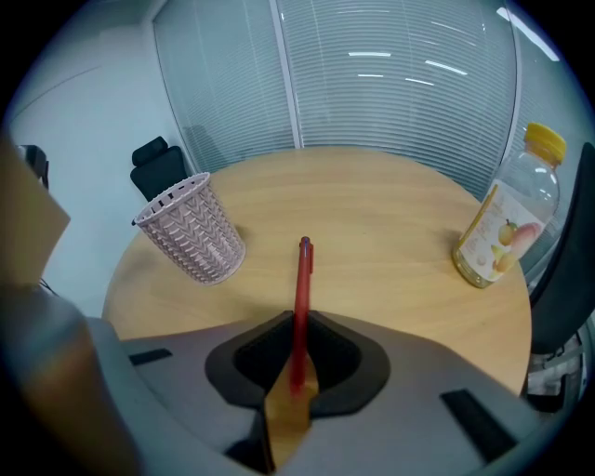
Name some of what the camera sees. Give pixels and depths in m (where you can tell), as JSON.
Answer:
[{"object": "red pen", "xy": [302, 288], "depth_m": 0.127}, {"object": "pink mesh cup", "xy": [191, 231]}, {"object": "bottle", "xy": [507, 218]}]

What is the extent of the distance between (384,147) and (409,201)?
54.0 centimetres

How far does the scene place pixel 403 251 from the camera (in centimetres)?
14.4

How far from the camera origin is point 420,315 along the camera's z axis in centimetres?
9.4

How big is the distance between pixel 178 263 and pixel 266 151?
0.891m

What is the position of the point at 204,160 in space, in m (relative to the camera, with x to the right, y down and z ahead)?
(-0.823, -0.713, 0.990)

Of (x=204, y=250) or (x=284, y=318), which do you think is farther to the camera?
(x=204, y=250)

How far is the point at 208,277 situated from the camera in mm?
140

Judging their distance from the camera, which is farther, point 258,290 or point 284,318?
point 258,290

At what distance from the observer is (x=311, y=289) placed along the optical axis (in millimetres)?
131

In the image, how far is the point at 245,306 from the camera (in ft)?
0.412

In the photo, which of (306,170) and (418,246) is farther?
(306,170)

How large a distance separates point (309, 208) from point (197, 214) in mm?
165

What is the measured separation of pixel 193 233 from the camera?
105 mm

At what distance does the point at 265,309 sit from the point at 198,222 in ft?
0.323

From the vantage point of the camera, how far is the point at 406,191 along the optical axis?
0.783ft

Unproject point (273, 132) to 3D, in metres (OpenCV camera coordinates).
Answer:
(-0.145, -0.627, 0.679)

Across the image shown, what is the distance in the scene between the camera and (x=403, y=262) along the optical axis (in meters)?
0.135
